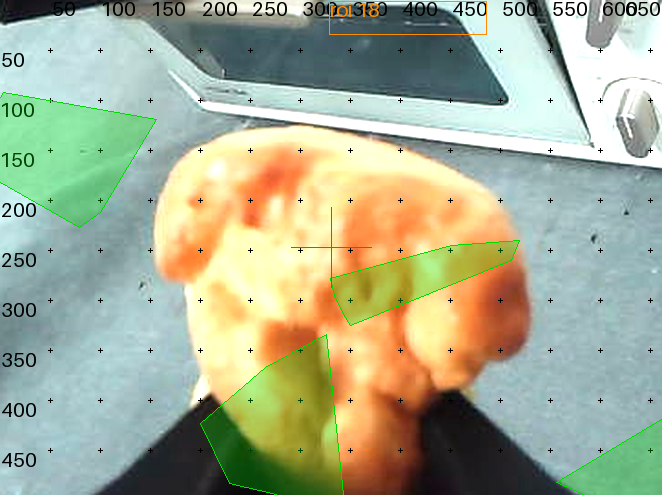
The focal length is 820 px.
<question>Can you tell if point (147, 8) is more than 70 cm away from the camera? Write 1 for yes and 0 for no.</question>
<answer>0</answer>
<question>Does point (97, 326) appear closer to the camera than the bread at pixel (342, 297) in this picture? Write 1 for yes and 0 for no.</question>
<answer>0</answer>
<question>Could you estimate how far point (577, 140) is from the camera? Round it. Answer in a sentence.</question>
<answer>That's 43 cm.</answer>
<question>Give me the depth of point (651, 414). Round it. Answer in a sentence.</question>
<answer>That's 38 cm.</answer>
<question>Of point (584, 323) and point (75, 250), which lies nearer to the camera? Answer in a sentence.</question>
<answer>That would be point (584, 323).</answer>
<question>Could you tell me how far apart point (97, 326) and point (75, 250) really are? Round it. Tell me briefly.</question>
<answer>About 8 cm.</answer>
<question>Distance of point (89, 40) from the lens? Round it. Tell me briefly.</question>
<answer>77 cm.</answer>
